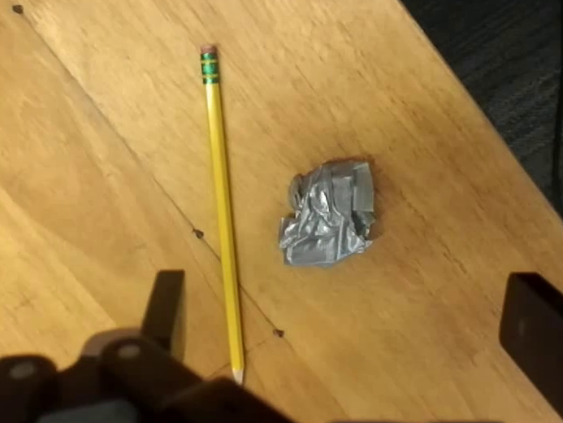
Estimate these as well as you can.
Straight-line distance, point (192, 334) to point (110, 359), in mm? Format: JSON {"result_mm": 225}
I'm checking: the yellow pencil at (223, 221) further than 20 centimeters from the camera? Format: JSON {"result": true}
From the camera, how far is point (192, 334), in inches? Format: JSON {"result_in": 13.0}
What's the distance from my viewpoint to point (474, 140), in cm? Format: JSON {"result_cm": 27.8}
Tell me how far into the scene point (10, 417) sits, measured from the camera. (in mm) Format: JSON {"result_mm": 92}
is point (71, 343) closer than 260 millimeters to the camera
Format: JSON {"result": false}
